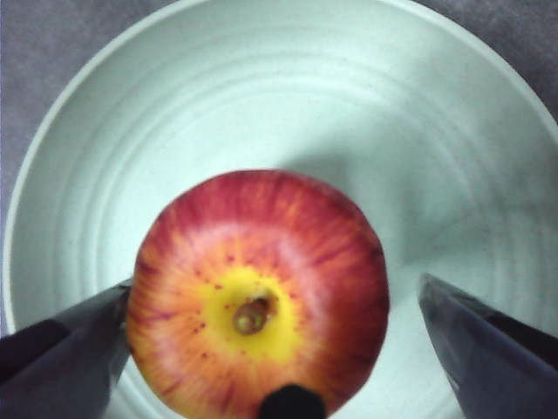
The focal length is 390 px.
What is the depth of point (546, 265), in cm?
13.4
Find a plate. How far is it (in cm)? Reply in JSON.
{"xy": [375, 98], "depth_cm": 13.6}
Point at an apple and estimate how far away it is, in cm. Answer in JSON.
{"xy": [258, 296], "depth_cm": 8.9}
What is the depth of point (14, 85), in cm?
16.4
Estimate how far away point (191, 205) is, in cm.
9.4
